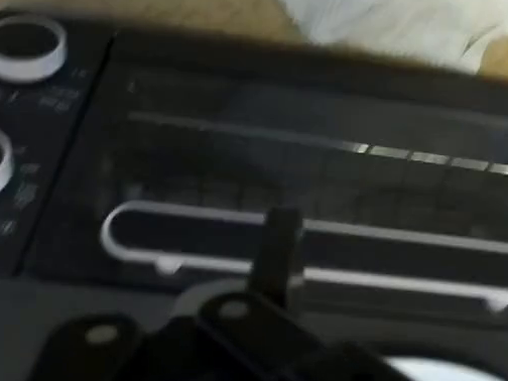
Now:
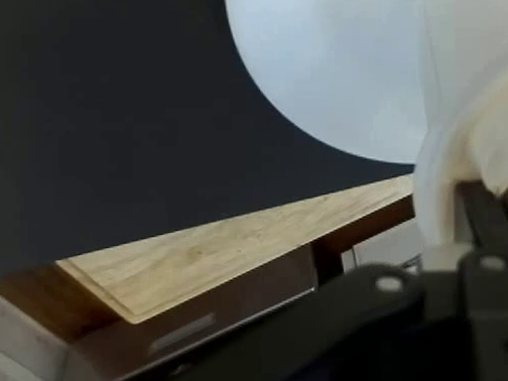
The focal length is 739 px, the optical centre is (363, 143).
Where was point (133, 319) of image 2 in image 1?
out of view
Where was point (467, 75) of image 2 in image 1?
out of view
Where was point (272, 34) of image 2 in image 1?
out of view
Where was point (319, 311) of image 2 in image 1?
on the gripper
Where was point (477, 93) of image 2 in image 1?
out of view
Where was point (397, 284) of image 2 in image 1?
on the gripper
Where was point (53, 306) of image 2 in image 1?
out of view
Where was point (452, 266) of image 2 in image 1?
on the gripper
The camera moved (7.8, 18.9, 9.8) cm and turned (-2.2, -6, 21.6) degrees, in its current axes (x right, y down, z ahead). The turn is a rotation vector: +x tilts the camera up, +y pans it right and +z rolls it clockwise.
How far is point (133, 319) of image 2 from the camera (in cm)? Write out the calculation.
Match in image 1: out of view, so can't triangulate
Depth: about 71.3 cm
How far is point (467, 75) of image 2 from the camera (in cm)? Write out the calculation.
Match in image 1: out of view, so can't triangulate
Depth: about 18.0 cm
